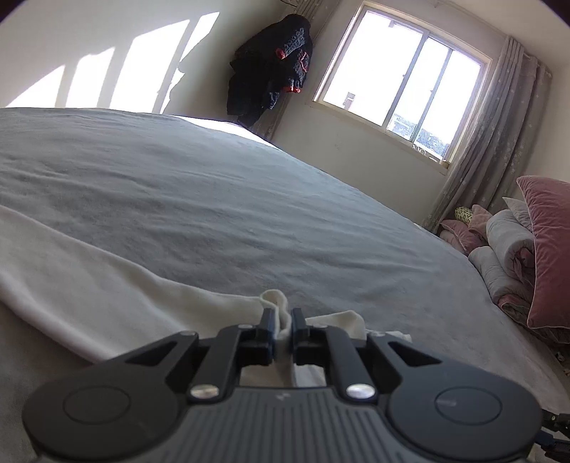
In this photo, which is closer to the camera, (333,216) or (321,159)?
(333,216)

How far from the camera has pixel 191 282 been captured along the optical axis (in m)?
0.222

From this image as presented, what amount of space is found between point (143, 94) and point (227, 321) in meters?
1.846

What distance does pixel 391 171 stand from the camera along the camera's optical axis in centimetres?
214.9

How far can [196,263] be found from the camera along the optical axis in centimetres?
24.6

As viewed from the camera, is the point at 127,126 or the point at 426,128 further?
the point at 426,128

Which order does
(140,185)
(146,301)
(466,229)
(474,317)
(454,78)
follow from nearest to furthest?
(146,301), (140,185), (474,317), (466,229), (454,78)

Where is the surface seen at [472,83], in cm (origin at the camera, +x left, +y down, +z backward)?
(-185.2, -163.7, -171.0)

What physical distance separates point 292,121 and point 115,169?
2.290 m

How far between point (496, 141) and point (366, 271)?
7.446 ft

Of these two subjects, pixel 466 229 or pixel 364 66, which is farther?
pixel 364 66

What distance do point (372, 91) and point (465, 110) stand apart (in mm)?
930

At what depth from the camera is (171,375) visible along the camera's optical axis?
0.214ft

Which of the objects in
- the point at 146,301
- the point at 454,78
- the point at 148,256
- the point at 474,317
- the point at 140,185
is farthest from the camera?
the point at 454,78

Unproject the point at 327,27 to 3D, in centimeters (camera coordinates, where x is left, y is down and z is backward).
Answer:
(-43.0, -217.9, -189.2)

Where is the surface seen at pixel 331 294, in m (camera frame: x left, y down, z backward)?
(-0.057, 0.050, -0.305)

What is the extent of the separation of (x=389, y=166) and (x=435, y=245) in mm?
1425

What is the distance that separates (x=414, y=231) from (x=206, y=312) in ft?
3.334

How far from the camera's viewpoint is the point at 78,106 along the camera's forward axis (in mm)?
1003

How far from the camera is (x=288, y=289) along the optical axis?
0.274 metres

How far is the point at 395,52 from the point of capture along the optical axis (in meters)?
1.867

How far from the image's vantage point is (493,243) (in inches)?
34.02

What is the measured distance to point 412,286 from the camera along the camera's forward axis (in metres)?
0.446
